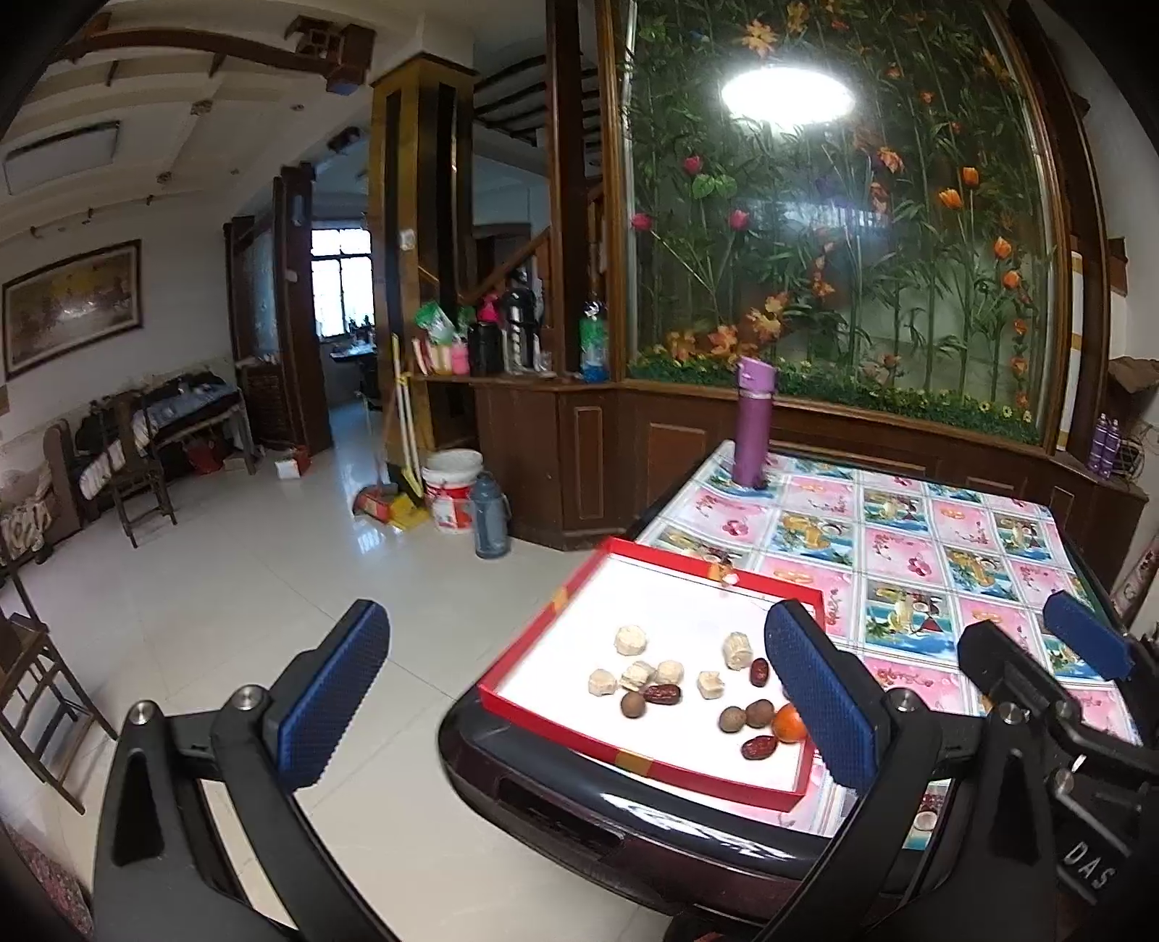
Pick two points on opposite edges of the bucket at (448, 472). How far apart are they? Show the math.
True size ≈ 40.1 cm
Opposite edges: (449, 532), (452, 449)
Apparent size = √((452 − 449)² + (532 − 449)²) = 83 px
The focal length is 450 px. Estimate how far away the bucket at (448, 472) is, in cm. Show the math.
Depth = focal length × true size / apparent size = 450 × 40.1 / 83 = 217.4 cm
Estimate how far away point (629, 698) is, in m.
0.317
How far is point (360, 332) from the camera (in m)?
4.904
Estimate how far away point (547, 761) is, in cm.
28.4
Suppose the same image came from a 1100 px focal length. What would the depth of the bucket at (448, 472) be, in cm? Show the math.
Depth = focal length × true size / apparent size = 1100 × 40.1 / 83 = 531.4 cm
